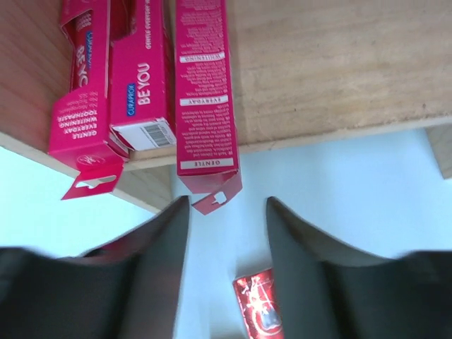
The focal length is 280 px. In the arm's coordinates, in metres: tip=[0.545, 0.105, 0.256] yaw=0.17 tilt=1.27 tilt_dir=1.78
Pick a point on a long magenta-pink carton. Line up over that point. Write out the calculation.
Long magenta-pink carton: pixel (83, 143)
Going straight down, the gripper lands at: (252, 248)
Error right in the picture ~ -0.079 m
Error up in the picture ~ 0.033 m
Picture right, in the arm's axes = (cos(yaw), sin(yaw)) = (cos(0.17), sin(0.17)) = (0.986, 0.169)
Picture up, in the arm's axes = (-sin(yaw), cos(yaw)) = (-0.169, 0.986)
Move = error right * picture right + error up * picture up = -0.079 * (0.986, 0.169) + 0.033 * (-0.169, 0.986) = (-0.083, 0.019) m
Target = tip + move = (0.545, 0.105) + (-0.083, 0.019) = (0.462, 0.124) m
Distance to move = sqrt((-0.083)**2 + 0.019**2) = 0.085 m
Lined up before moving (within 0.02 m)? 0.085 >= 0.02, so no
